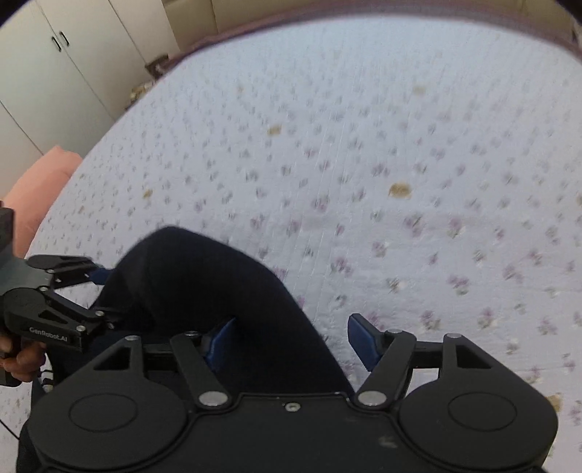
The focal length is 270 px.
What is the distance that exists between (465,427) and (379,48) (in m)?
0.632

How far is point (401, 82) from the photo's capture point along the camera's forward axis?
325 millimetres

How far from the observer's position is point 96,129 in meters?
1.126

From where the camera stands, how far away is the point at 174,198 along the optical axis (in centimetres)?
30.6

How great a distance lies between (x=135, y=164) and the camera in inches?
16.27

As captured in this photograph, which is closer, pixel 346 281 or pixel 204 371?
pixel 204 371

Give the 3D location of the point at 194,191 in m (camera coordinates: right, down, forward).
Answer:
(-0.121, -0.078, 0.300)

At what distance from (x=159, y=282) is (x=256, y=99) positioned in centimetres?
37.0

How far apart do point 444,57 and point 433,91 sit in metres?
0.193

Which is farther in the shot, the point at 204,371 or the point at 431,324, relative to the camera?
the point at 431,324

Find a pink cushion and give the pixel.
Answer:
[39, 185]

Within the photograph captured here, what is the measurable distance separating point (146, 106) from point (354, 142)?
749 millimetres

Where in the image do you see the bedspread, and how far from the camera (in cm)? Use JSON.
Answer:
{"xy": [400, 163], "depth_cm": 23.4}

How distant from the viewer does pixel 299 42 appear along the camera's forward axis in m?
0.574

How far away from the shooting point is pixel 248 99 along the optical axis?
0.412 m

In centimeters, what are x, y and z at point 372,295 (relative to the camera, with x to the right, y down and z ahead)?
(5.2, 2.6, 17.8)

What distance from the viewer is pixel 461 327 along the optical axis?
0.148 meters

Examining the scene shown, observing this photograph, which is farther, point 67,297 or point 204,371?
point 67,297

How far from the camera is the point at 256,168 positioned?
0.941 feet
